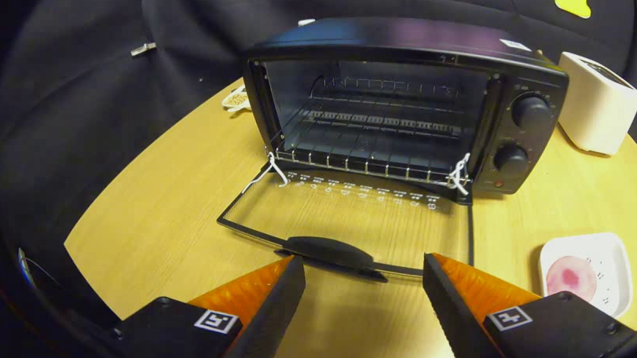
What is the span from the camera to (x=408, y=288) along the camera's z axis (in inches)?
8.75

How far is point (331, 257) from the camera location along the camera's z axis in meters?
0.253

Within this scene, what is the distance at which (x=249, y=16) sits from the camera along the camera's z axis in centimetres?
63.3

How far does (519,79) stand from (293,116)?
278mm

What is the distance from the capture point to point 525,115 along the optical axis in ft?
0.526

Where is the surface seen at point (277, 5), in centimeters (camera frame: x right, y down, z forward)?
(-15.5, -58.2, 59.6)

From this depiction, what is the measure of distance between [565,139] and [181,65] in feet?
3.534

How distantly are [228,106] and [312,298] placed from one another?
0.508 m

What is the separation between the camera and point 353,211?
1.015 ft

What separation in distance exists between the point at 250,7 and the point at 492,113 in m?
0.784

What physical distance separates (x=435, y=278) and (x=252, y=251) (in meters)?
0.225

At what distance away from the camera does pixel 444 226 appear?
0.266 m

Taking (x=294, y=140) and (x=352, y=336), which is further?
(x=294, y=140)

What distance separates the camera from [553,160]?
0.962 feet

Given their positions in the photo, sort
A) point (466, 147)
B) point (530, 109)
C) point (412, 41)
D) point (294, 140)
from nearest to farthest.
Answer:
1. point (530, 109)
2. point (412, 41)
3. point (466, 147)
4. point (294, 140)

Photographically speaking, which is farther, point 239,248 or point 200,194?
point 200,194

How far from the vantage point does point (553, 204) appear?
239 mm

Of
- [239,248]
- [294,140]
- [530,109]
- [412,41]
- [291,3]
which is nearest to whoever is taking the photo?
[530,109]

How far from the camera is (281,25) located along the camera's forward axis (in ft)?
2.125

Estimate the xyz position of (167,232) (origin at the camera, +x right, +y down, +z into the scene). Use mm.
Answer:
(-228, 95, 329)

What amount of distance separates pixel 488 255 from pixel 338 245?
0.166 meters

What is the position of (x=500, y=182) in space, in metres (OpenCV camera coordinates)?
(0.201, 0.009, 0.236)
